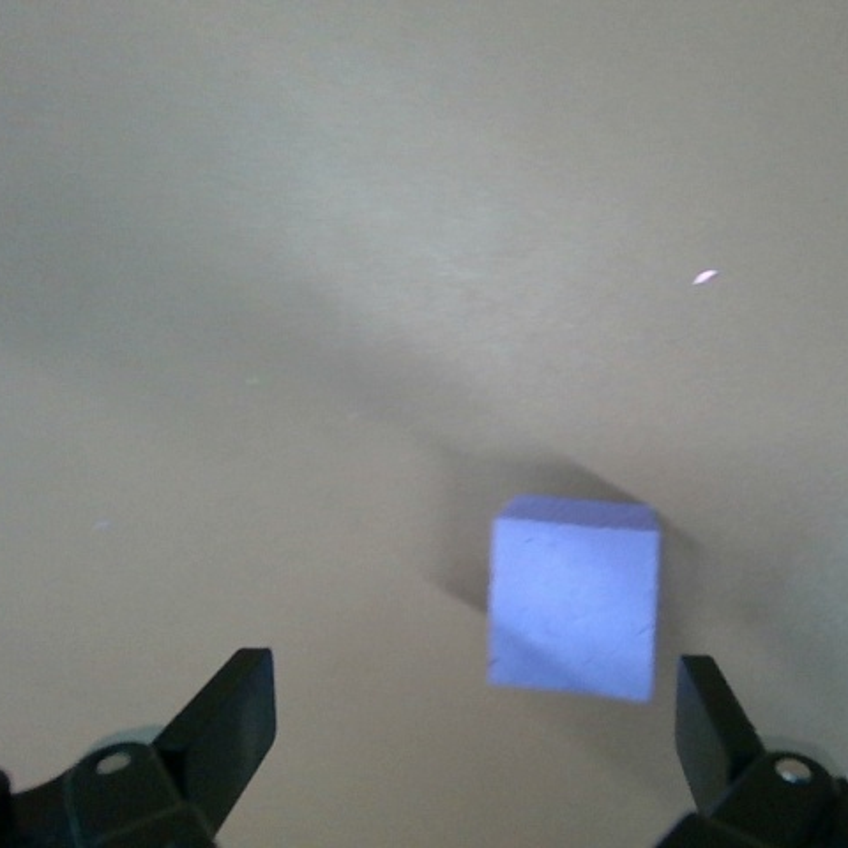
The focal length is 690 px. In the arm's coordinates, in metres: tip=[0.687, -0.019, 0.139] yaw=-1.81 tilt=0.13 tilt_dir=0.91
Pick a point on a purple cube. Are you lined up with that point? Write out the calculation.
Purple cube: at (576, 598)
Where the gripper would land: (519, 594)
Gap right in the image ~ 0.021 m
Gap up in the image ~ -0.001 m
Image right, in the arm's axes = (cos(yaw), sin(yaw)) = (cos(-1.81), sin(-1.81)) = (-0.237, -0.972)
Image up, in the arm's axes = (-sin(yaw), cos(yaw)) = (0.972, -0.237)
Move = gap right * image right + gap up * image up = 0.021 * (-0.237, -0.972) + (-0.001) * (0.972, -0.237) = (-0.006, -0.020) m
Goal = tip + move = (0.687, -0.019) + (-0.006, -0.020) = (0.681, -0.039) m
Length of the move = sqrt((-0.006)**2 + (-0.020)**2) = 0.021 m
Lined up (within 0.02 m)? 0.021 >= 0.02, so no
